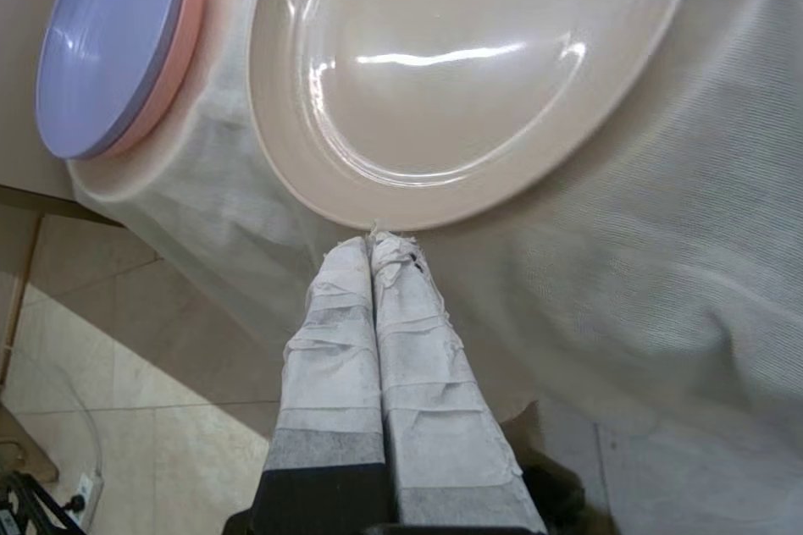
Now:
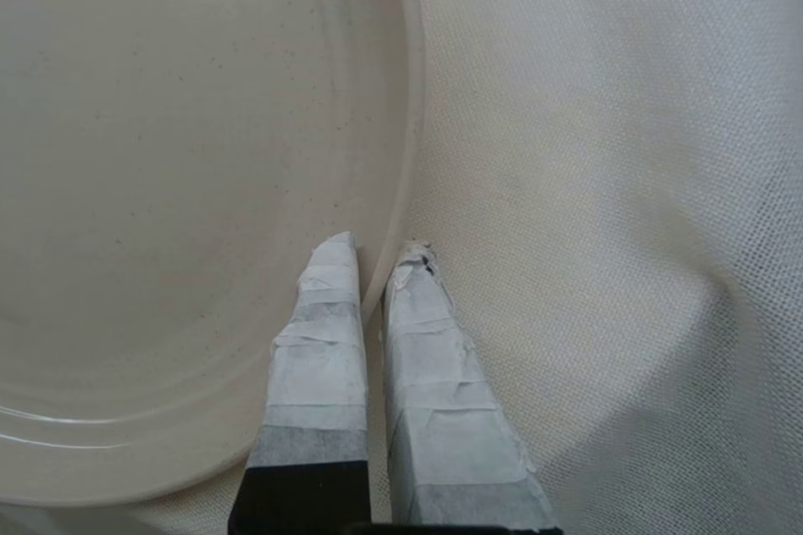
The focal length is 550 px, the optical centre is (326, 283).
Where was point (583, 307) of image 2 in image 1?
[674, 32]
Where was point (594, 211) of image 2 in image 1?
out of view
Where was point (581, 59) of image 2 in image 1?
out of view
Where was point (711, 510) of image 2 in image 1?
[786, 143]
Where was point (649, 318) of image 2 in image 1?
[722, 24]
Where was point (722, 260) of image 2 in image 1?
out of view
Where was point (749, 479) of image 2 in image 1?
out of view
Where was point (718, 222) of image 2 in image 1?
out of view
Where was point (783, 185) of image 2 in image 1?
out of view
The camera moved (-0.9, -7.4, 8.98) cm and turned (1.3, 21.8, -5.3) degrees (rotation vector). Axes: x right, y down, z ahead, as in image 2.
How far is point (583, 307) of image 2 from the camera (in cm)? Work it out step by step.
Match in image 1: (674, 32)
Lens distortion: small
With the camera's turn undone = (674, 32) rotated by (-1.3, -21.8, 5.3) degrees = (444, 101)
Disparity in y = 101 - 307 = -206 px
Pixels from centre = 101 - 283 = -182 px
Depth = (focal length · move down - pixels from centre · move ahead) / disparity = (550 · (-7.4) - (-182) · 8.98) / (-206) = (-4070 - (-1634.36)) / (-206) = -2435.64 / (-206) = 11.8 cm
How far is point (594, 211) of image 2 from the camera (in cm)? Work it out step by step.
Match in image 1: out of view, so can't triangulate
Depth ≈ 11.8 cm
